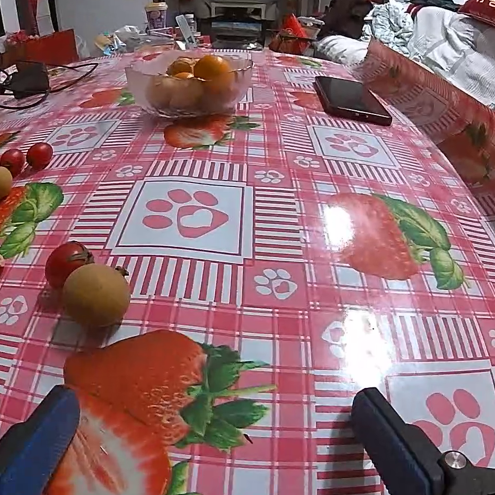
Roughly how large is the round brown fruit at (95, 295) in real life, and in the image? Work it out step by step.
Actual size ≈ 2.5 cm
Endpoints: (95, 264), (95, 327)
Size in pixels = 327 − 264 = 63 px
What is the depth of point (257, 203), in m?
0.19
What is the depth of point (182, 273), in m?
0.15
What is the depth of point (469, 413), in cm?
10.2
